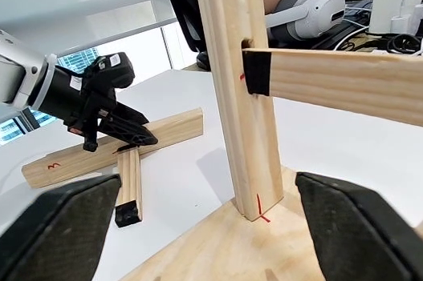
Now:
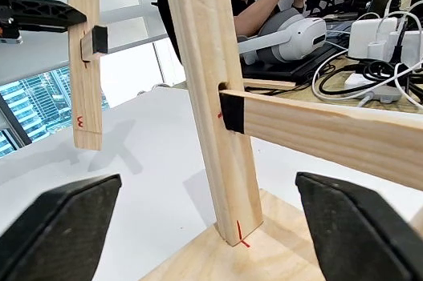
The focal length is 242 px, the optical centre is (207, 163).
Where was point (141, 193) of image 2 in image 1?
[154, 172]
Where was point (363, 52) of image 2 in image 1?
[385, 27]
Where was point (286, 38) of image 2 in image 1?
[302, 14]
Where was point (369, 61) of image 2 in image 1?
[392, 35]
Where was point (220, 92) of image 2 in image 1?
[243, 50]
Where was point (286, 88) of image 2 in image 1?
hidden
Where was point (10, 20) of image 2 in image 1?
moved
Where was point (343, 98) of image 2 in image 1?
hidden
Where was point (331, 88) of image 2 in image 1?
hidden
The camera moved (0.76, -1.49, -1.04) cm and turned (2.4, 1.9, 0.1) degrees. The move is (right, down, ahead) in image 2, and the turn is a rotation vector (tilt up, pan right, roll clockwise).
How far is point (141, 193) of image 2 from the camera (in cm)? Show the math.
In image 1: (154, 172)
Lens distortion: small
Corrected for the turn = (154, 172) rotated by (-2.4, -1.9, -0.1) degrees = (145, 182)
Parallax in y = 182 - 193 = -11 px
Pixels from centre = 182 - 163 = 19 px
Depth = (focal length * move down - pixels from centre * move ahead) / parallax = (242 * (-1.49) - 19 * (-1.04)) / (-11) = (-360.58 - (-19.76)) / (-11) = -340.82 / (-11) = 31.0 cm
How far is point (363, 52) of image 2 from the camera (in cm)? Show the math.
In image 1: (385, 27)
Lens distortion: small
Corrected for the turn = (385, 27) rotated by (-2.4, -1.9, -0.1) degrees = (369, 43)
Parallax in y = 43 - 52 = -9 px, too small to triangulate
Estimated depth ~ 48.3 cm
